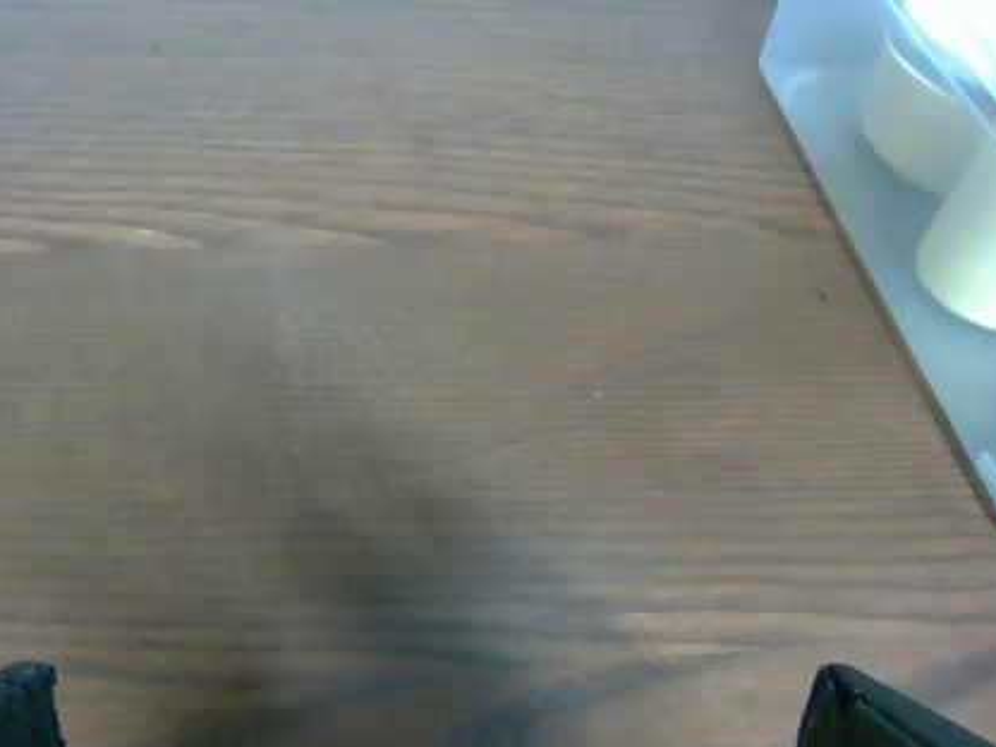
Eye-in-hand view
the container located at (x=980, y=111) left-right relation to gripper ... right
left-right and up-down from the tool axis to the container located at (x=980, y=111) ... right: 0.19 m, up: 0.06 m
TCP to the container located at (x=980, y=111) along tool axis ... 0.21 m
